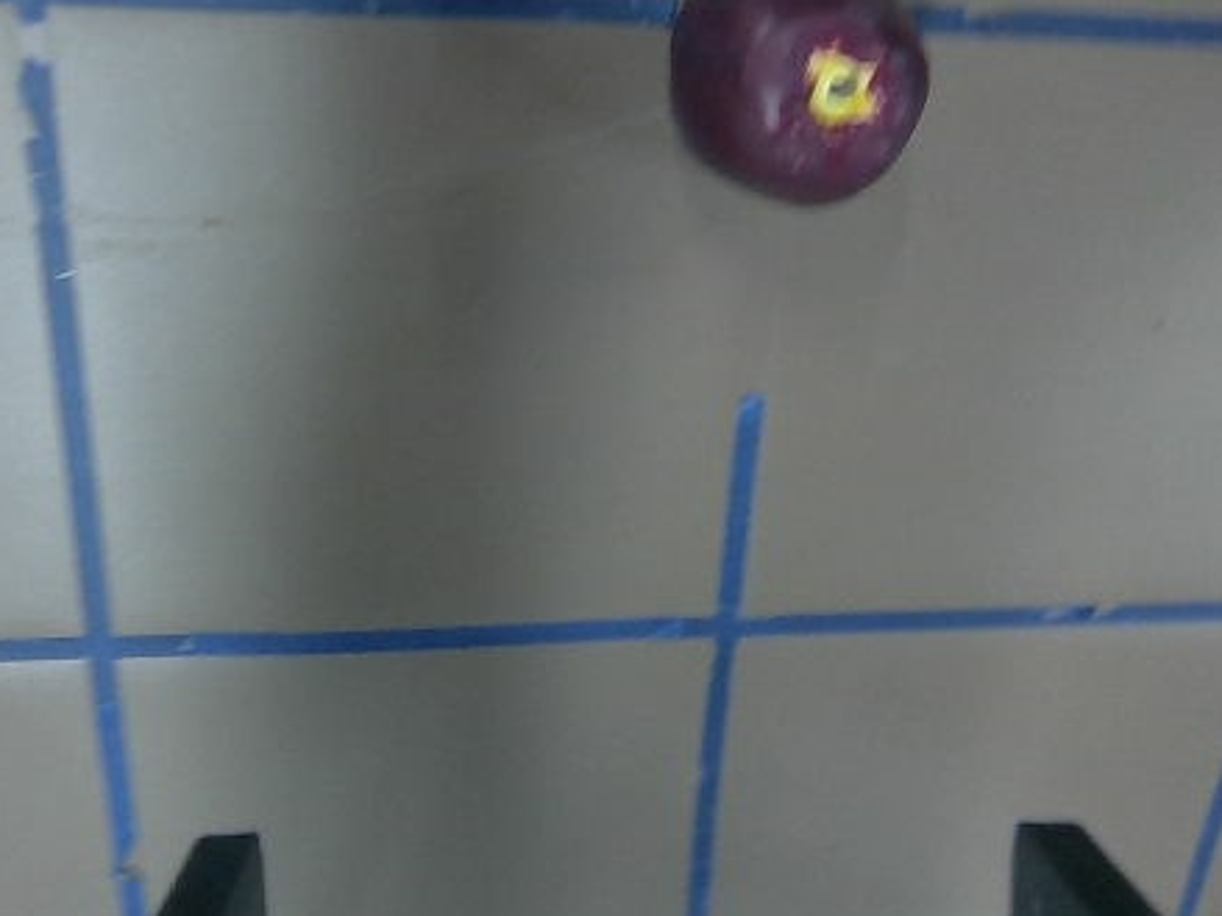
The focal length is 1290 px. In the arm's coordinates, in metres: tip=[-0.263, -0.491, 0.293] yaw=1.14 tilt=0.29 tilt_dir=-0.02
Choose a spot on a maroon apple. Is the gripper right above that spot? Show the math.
Maroon apple: pixel (797, 59)
Going straight down, the gripper lands at: (466, 249)
Offset right in the picture ≈ 0.088 m
Offset up in the picture ≈ 0.068 m
Picture right, in the arm's axes = (cos(yaw), sin(yaw)) = (cos(1.14), sin(1.14)) = (0.418, 0.909)
Picture up, in the arm's axes = (-sin(yaw), cos(yaw)) = (-0.909, 0.418)
Move = offset right · picture right + offset up · picture up = 0.088 · (0.418, 0.909) + 0.068 · (-0.909, 0.418) = (-0.025, 0.108) m
Target = tip + move = (-0.263, -0.491) + (-0.025, 0.108) = (-0.288, -0.383) m
Length of the move = √((-0.025)² + 0.108²) = 0.111 m
Lined up (within 0.02 m)? 0.111 ≥ 0.02, so no
